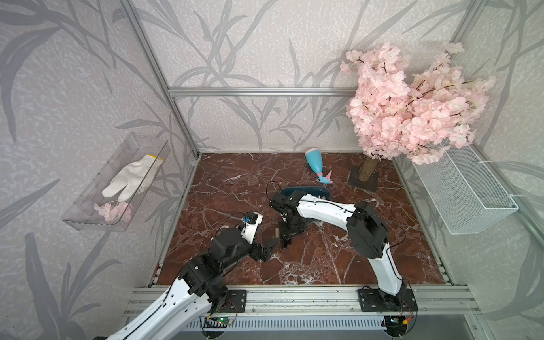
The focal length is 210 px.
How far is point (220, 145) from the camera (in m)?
1.237
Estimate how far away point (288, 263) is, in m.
0.841
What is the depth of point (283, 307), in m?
0.740
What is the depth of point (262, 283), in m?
0.792
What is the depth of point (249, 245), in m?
0.641
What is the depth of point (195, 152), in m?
1.238
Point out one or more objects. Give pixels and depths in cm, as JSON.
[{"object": "aluminium front rail", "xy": [313, 301], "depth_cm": 76.2}]
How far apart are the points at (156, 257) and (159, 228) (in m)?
0.121
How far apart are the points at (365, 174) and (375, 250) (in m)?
0.583
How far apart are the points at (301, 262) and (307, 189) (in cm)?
35.4
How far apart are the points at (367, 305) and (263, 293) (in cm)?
37.4
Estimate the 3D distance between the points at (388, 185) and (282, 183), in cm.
55.4
